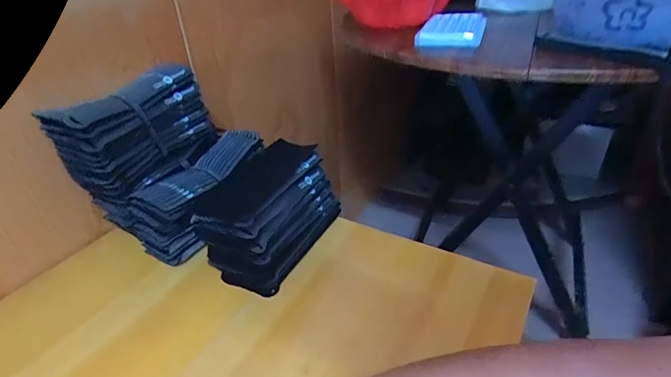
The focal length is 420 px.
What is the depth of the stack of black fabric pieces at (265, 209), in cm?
57.5
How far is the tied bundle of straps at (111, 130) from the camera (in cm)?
58.6
